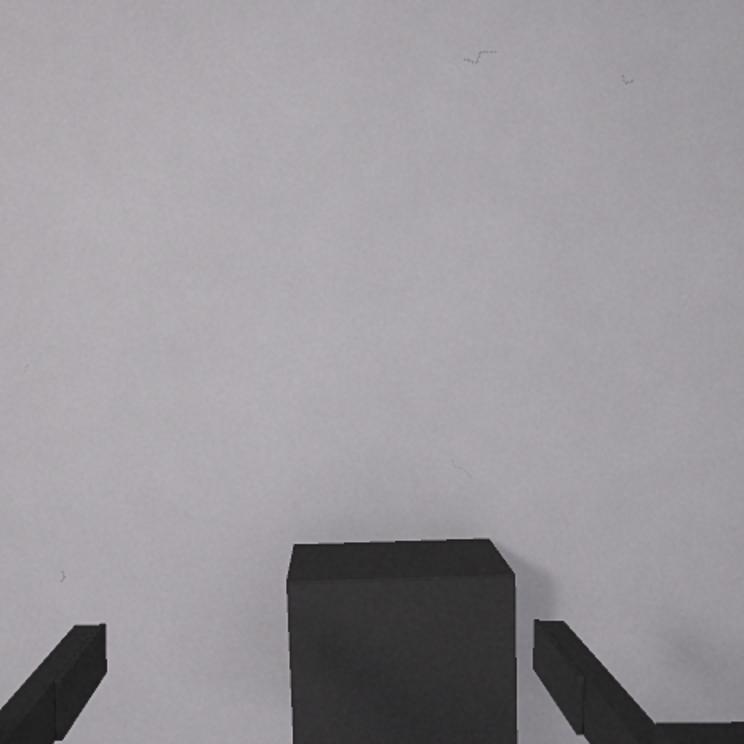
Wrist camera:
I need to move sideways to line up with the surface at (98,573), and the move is eight centimetres to the left.
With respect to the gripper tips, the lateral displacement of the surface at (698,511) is fourteen centimetres to the right.
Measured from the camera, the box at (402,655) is twenty centimetres away.
